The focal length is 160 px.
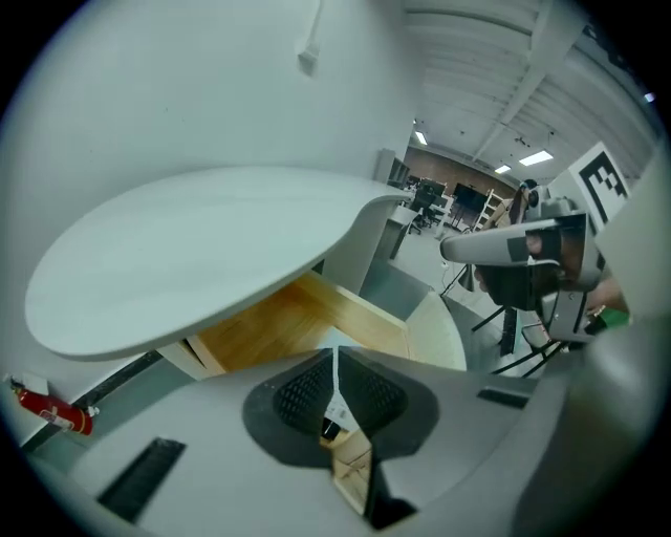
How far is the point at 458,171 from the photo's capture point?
420.0cm

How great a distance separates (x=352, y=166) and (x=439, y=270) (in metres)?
2.119

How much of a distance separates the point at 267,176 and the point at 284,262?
1.220 ft

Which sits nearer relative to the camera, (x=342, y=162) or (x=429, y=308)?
(x=429, y=308)

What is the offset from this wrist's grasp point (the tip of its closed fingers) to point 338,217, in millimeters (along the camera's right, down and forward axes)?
(-4, -112, 66)

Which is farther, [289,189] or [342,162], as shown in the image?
[342,162]

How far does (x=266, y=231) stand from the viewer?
0.400 feet

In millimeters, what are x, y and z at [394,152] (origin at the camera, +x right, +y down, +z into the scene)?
(564, -1095, 1236)

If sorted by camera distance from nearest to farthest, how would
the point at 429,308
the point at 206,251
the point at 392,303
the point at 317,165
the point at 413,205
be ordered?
the point at 206,251 < the point at 429,308 < the point at 317,165 < the point at 392,303 < the point at 413,205

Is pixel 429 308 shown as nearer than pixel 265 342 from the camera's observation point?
Yes

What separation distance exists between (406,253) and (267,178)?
254.4cm

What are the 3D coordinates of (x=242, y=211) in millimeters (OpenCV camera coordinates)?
(-97, -61, 148)

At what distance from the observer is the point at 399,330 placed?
9.45 inches

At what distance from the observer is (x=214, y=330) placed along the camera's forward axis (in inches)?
9.69

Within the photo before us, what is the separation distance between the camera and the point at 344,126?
2.666ft

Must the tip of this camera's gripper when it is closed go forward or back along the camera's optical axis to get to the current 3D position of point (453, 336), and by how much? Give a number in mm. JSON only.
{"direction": "forward", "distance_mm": 35}

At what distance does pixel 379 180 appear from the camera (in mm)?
1424

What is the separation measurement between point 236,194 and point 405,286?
1547 millimetres

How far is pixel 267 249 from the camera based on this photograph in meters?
0.102

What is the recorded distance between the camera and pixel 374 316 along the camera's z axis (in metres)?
0.257

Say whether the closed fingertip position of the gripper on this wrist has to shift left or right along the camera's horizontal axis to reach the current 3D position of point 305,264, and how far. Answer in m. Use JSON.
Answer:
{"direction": "left", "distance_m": 0.026}

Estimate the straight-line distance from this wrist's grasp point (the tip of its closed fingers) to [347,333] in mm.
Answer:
216

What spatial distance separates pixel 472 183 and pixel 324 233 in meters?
6.860

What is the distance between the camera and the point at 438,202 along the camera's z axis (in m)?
3.343

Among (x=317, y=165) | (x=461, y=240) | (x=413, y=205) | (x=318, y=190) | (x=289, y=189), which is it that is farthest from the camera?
(x=413, y=205)

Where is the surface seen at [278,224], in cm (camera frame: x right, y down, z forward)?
(-5.0, -4.0, 13.5)

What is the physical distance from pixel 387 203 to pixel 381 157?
99.7cm
